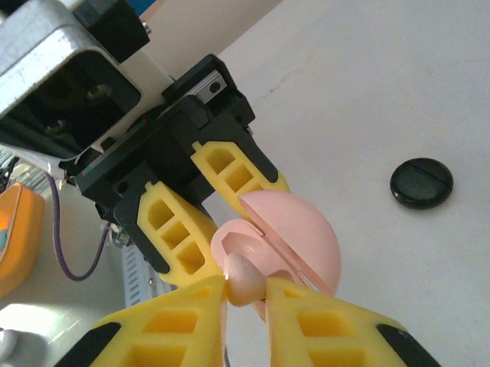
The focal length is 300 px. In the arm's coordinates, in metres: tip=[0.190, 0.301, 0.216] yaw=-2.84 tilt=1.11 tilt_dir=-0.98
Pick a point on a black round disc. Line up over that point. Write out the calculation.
Black round disc: pixel (421, 183)
Spot straight below the gripper: (247, 290)
Offset right in the picture: about 0.070 m
Offset up in the picture: about 0.121 m
Picture right, in the arm's axes = (cos(yaw), sin(yaw)) = (cos(-2.84), sin(-2.84)) = (-0.955, -0.297)
Picture up, in the arm's axes = (-sin(yaw), cos(yaw)) = (0.297, -0.955)
Move = offset right * picture right + offset up * picture up = 0.070 * (-0.955, -0.297) + 0.121 * (0.297, -0.955) = (-0.031, -0.136) m
Target = tip + move = (0.190, 0.301) + (-0.031, -0.136) = (0.159, 0.165) m
Length of the move = sqrt((-0.031)^2 + (-0.136)^2) = 0.139 m
Already lined up (within 0.02 m)? 0.139 >= 0.02, so no
